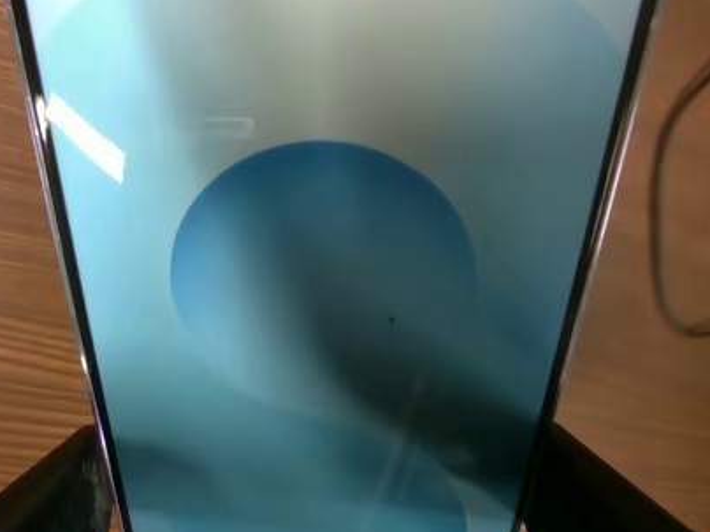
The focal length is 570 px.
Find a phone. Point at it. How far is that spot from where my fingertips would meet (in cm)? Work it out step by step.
Where the fingertips would meet: at (313, 457), depth ≈ 9.5 cm
Phone: at (331, 107), depth ≈ 6.9 cm
Forward = object depth − fingertip depth = 6.9 − 9.5 = -2.6 cm
Right of the fingertips ≈ 0.2 cm
Down from the fingertips ≈ -5.2 cm
Distance = √(forward² + right² + down²) = √((-2.6)² + 0.2² + (-5.2)²) = 5.8 cm
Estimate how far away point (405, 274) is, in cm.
7.8
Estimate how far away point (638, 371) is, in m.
0.377
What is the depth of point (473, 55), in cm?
6.7
